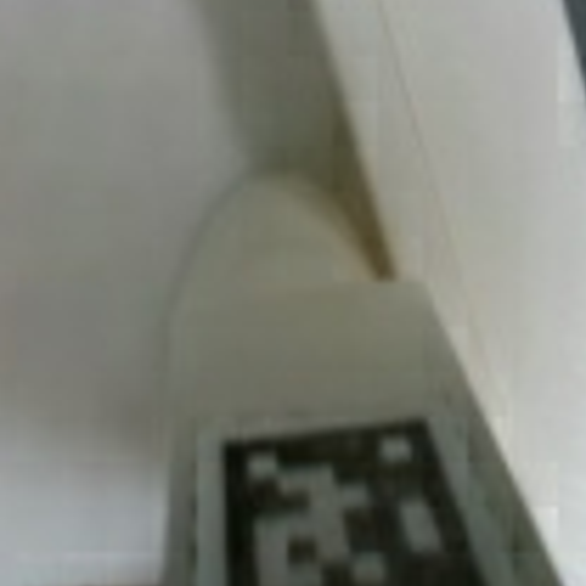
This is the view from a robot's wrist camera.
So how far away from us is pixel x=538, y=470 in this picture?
11.9 cm.
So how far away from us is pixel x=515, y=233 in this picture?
11.3 cm.
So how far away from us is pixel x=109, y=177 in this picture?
13.3 cm.
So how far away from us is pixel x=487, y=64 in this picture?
10.9 cm.
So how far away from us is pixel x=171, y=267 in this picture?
13.6 cm.
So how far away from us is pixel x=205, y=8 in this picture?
13.0 cm.
